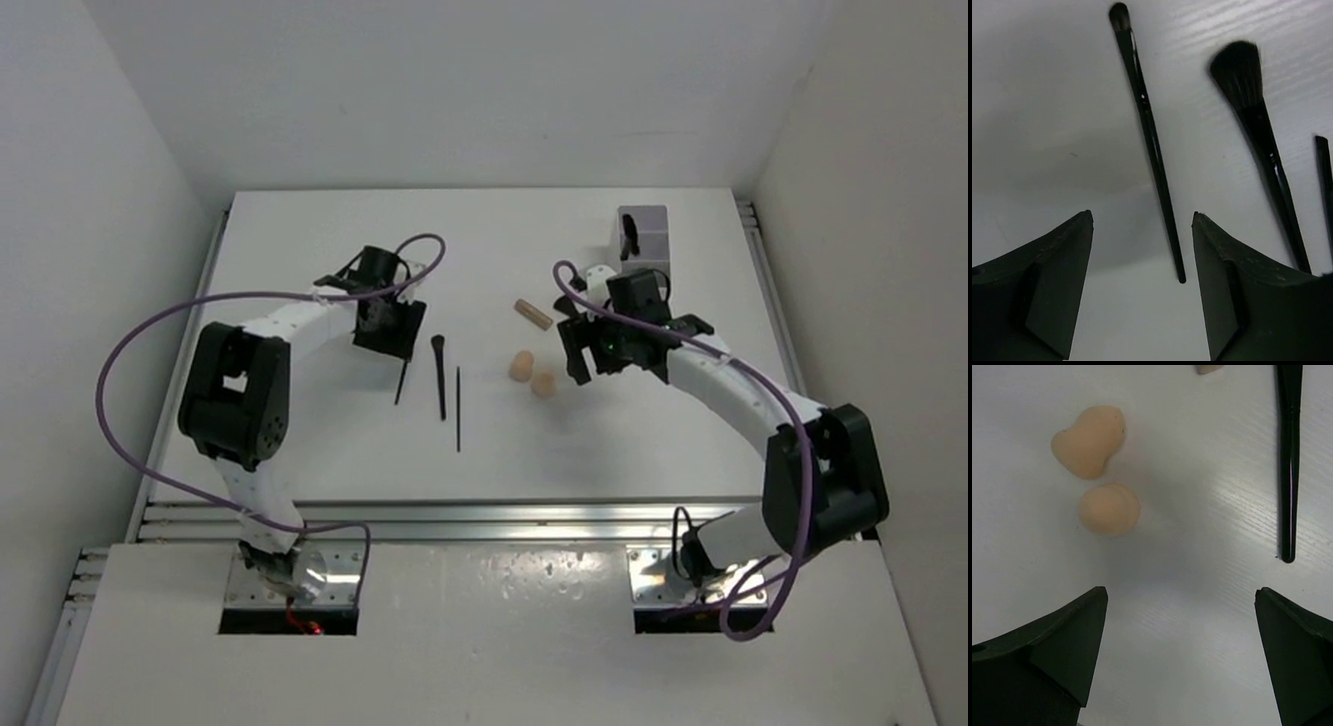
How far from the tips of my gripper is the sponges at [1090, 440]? About 12.7 centimeters
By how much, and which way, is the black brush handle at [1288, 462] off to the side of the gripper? 8.1 centimeters right
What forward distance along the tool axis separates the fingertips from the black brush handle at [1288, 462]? About 11.3 centimeters
